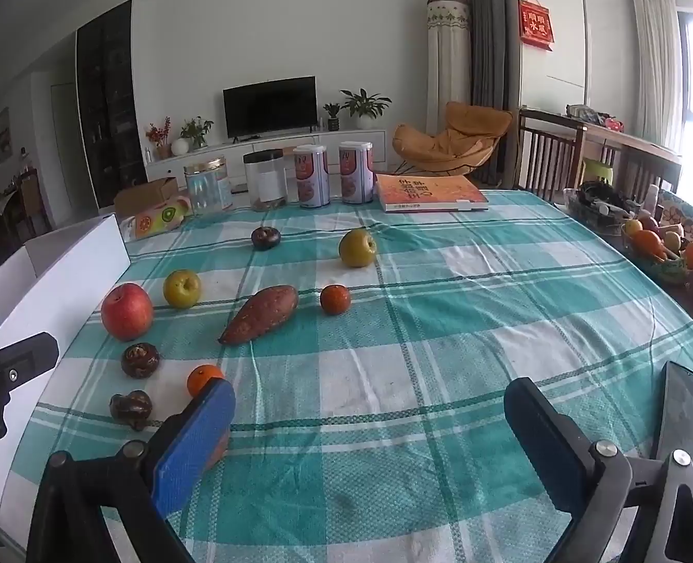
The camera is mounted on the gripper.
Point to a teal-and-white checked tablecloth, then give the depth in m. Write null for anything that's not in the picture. 415,346, 0.286 meters
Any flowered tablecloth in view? nope
